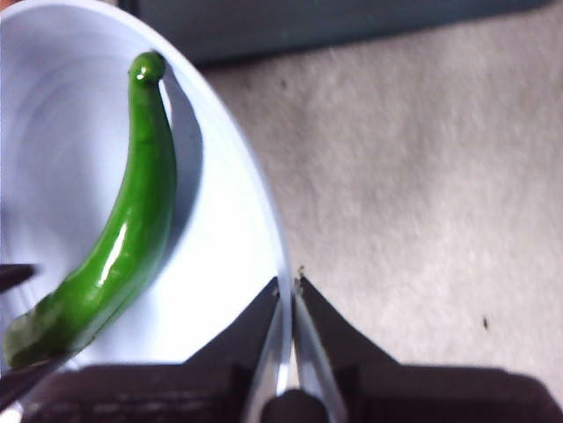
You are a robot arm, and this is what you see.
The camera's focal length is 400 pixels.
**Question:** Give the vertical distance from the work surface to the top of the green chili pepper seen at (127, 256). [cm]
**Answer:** Its top is 11.8 cm up.

